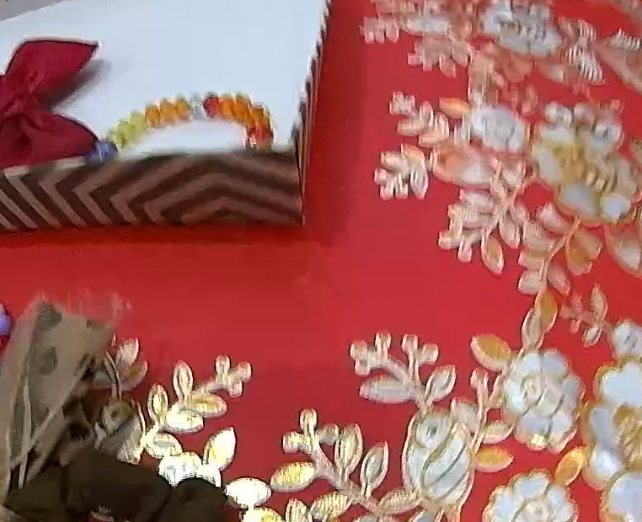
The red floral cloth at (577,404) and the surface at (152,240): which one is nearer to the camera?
red floral cloth at (577,404)
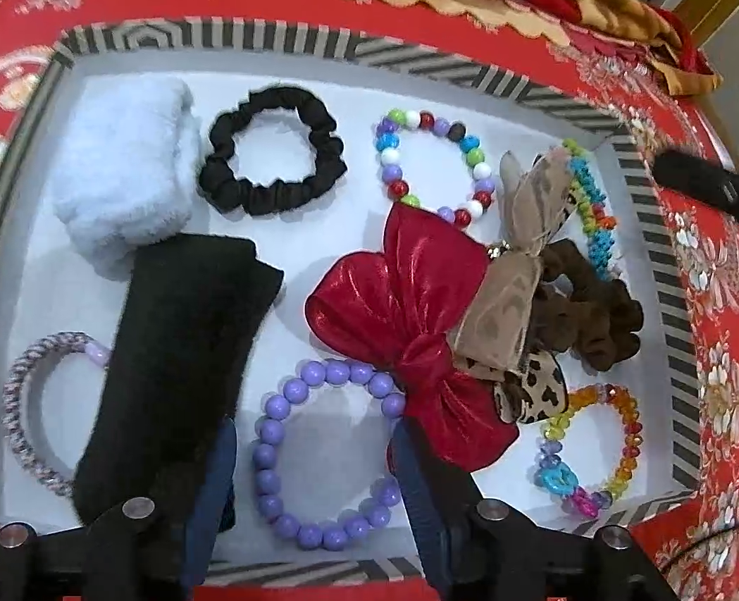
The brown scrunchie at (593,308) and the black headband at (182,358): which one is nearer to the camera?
black headband
